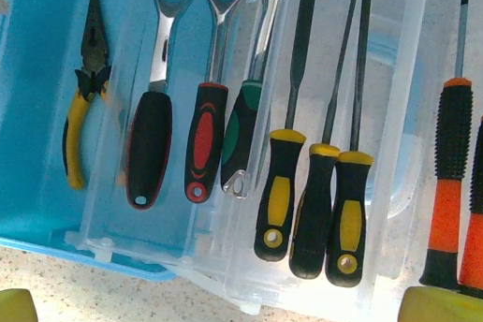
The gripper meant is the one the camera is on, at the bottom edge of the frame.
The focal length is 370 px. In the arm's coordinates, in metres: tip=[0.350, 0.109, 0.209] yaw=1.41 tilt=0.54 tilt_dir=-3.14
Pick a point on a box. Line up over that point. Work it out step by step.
Box: pixel (33, 178)
Going straight down, the gripper lands at: (231, 259)
Error right in the picture ≈ -0.166 m
Error up in the picture ≈ 0.045 m
Picture right, in the arm's axes = (cos(yaw), sin(yaw)) = (cos(1.41), sin(1.41)) = (0.160, 0.987)
Picture up, in the arm's axes = (-sin(yaw), cos(yaw)) = (-0.987, 0.160)
Move = error right × picture right + error up × picture up = -0.166 × (0.160, 0.987) + 0.045 × (-0.987, 0.160) = (-0.071, -0.157) m
New position = tip + move = (0.350, 0.109) + (-0.071, -0.157) = (0.279, -0.048) m
Distance to move = √((-0.071)² + (-0.157)²) = 0.172 m
Already lined up (within 0.02 m)? 0.172 ≥ 0.02, so no
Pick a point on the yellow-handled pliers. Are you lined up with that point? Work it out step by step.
Yellow-handled pliers: pixel (83, 102)
Going straight down, the gripper lands at: (231, 259)
Error right in the picture ≈ -0.123 m
Error up in the picture ≈ 0.106 m
Picture right, in the arm's axes = (cos(yaw), sin(yaw)) = (cos(1.41), sin(1.41)) = (0.160, 0.987)
Picture up, in the arm's axes = (-sin(yaw), cos(yaw)) = (-0.987, 0.160)
Move = error right × picture right + error up × picture up = -0.123 × (0.160, 0.987) + 0.106 × (-0.987, 0.160) = (-0.124, -0.104) m
New position = tip + move = (0.350, 0.109) + (-0.124, -0.104) = (0.226, 0.005) m
Distance to move = √((-0.124)² + (-0.104)²) = 0.162 m
Lined up (within 0.02 m)? 0.162 ≥ 0.02, so no
